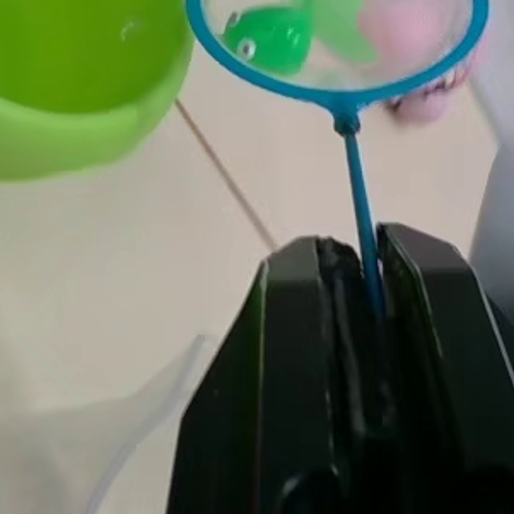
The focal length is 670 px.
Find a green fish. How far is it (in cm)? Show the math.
Location: (272, 36)
Edge pixels: (222, 34), (361, 7)
Size in the image = √((361 - 222)² + (34 - 7)²) = 142 px
Real size ≈ 3.8 cm
Distance = focal length · real size / size in the image = 670 · 3.8 / 142 = 17.9 cm
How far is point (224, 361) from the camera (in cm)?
6.8
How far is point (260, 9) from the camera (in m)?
0.17
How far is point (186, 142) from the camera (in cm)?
34.6
